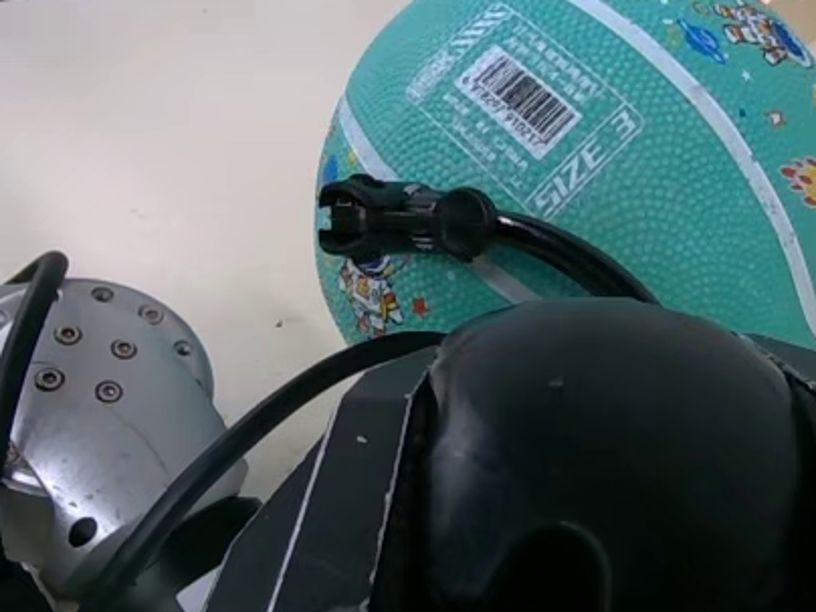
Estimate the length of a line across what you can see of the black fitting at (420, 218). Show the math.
Real size ≈ 4.1 cm
Opposite edges: (330, 218), (495, 218)
Size in pixels = 495 − 330 = 165 px
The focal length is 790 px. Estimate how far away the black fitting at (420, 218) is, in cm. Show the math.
Depth = focal length × real size / size in pixels = 790 × 4.1 / 165 = 19.6 cm
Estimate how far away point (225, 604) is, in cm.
5.9
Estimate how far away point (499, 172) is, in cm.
20.7
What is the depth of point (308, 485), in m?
0.066
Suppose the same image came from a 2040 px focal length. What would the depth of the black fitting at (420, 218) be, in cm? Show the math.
Depth = focal length × real size / size in pixels = 2040 × 4.1 / 165 = 50.7 cm
